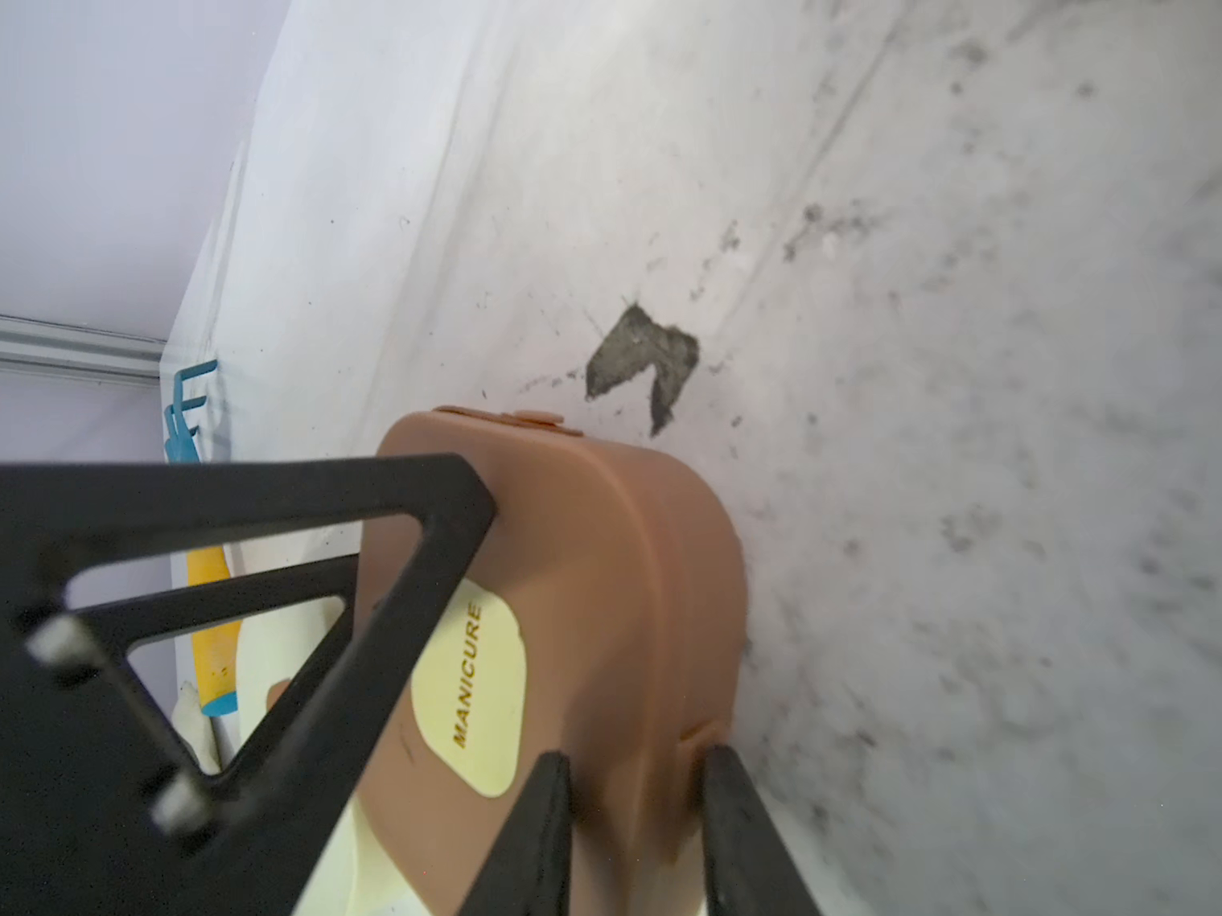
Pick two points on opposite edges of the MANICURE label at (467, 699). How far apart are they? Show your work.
Real size ≈ 4.0 cm
Edges: (459, 775), (479, 586)
Size in pixels = √((479 − 459)² + (775 − 586)²) = 190 px
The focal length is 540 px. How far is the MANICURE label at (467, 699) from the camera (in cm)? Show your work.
Depth = focal length × real size ÷ size in pixels = 540 × 4.0 ÷ 190 = 11.4 cm
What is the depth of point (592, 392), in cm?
13.1
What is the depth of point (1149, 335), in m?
0.07
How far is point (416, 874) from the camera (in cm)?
12.8
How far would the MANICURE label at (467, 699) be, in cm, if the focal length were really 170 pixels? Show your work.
Depth = focal length × real size ÷ size in pixels = 170 × 4.0 ÷ 190 = 3.6 cm
